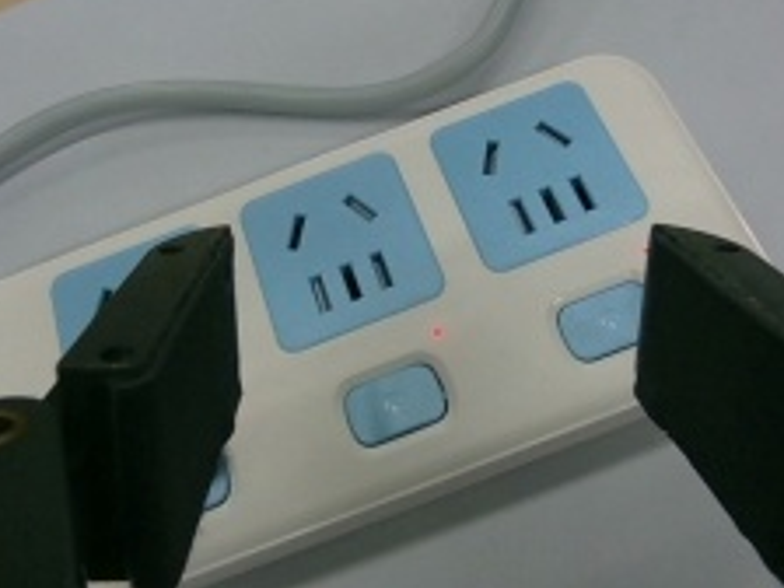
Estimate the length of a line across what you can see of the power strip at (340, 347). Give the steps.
True span ≈ 7.0 cm
Opposite edges: (275, 177), (402, 507)
Span in pixels = √((402 − 275)² + (507 − 177)²) = 354 px
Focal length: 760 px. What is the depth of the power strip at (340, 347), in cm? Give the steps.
Distance from the camera = focal length × true span / span in pixels = 760 × 7.0 / 354 = 15.0 cm
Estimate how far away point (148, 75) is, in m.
0.21
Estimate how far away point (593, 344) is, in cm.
13.7
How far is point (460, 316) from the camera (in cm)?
14.2
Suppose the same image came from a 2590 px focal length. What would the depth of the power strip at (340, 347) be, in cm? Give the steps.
Distance from the camera = focal length × true span / span in pixels = 2590 × 7.0 / 354 = 51.2 cm
